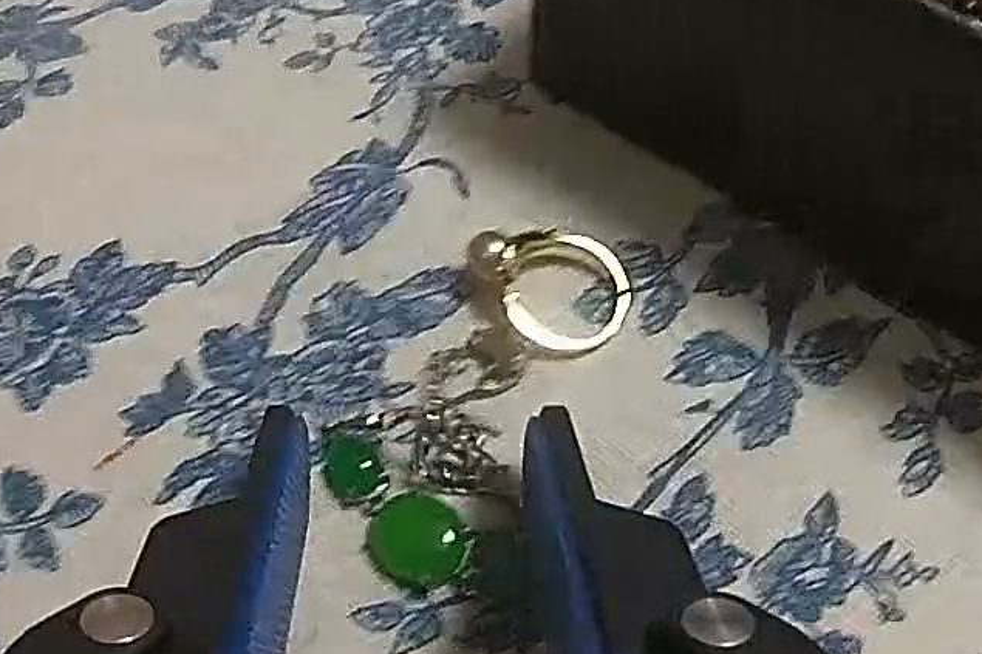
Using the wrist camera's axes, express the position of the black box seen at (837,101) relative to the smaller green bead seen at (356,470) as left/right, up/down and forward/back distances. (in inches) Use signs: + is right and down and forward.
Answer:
+2.8, -2.1, -0.1
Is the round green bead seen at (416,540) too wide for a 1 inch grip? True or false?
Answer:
false
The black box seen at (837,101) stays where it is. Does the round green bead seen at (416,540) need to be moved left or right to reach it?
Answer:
right
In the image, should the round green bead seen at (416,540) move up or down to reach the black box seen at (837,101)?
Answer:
up
